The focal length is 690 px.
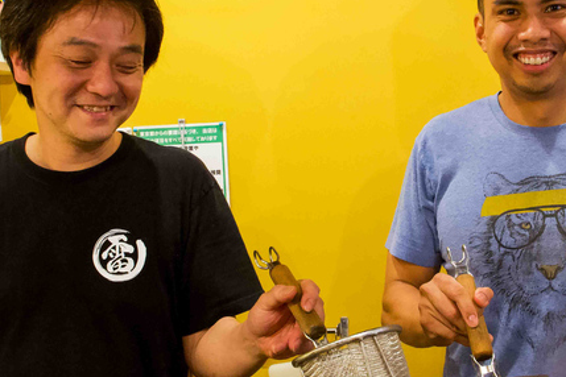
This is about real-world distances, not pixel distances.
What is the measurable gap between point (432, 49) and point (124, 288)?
4.49ft

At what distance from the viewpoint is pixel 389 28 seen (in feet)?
7.26

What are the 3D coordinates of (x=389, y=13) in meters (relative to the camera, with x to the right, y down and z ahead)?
(0.35, -0.57, 2.21)

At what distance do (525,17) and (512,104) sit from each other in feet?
0.68

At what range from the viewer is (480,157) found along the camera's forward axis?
1538 mm

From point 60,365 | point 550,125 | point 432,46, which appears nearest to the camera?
point 60,365

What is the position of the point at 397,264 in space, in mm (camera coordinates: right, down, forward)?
(274, 181, 1629)

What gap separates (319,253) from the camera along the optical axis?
230cm

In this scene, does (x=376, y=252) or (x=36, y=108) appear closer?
(x=36, y=108)

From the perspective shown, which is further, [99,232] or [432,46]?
[432,46]

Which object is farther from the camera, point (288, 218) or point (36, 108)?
point (288, 218)

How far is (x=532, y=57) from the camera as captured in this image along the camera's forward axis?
1.45 metres

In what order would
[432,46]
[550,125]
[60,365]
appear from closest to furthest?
[60,365], [550,125], [432,46]

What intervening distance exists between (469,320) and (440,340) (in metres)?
0.22

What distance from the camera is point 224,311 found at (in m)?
1.27

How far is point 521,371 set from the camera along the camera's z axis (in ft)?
4.80

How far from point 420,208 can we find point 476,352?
0.54 metres

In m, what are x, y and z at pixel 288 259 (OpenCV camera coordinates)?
(0.02, 0.24, 2.33)

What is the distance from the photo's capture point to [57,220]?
1266 mm

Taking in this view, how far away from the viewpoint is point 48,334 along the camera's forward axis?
4.04ft

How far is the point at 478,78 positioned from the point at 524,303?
935 millimetres

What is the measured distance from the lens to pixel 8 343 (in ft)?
4.05

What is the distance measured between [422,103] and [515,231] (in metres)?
0.80
